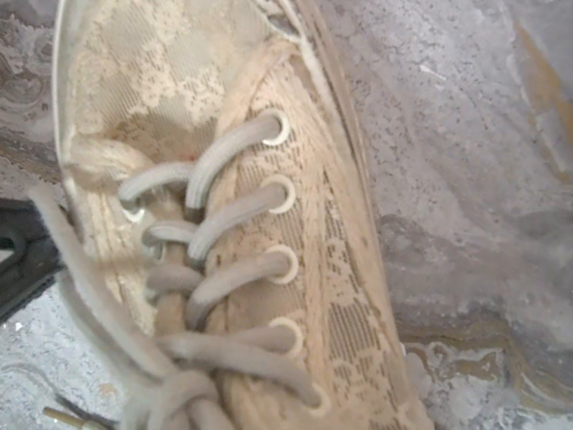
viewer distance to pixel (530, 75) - 13.3cm
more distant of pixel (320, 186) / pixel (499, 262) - pixel (499, 262)
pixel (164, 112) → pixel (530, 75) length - 11.9cm
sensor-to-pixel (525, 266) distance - 12.9cm
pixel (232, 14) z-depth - 11.6cm
